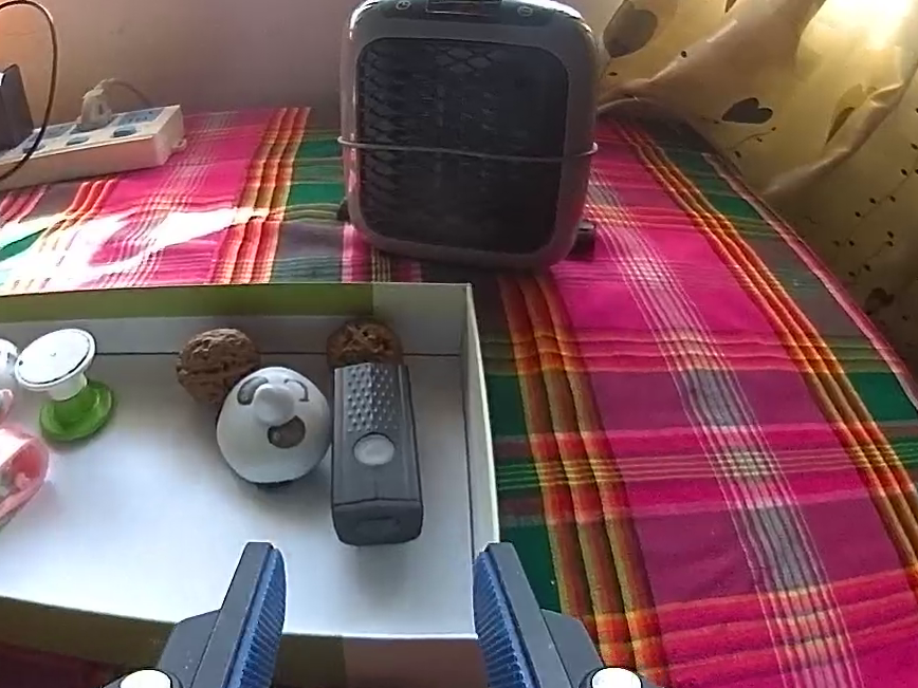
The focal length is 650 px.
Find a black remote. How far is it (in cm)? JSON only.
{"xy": [374, 449], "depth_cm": 20.1}
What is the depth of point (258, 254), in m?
0.336
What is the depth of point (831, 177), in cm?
51.4
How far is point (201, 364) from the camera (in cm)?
23.2
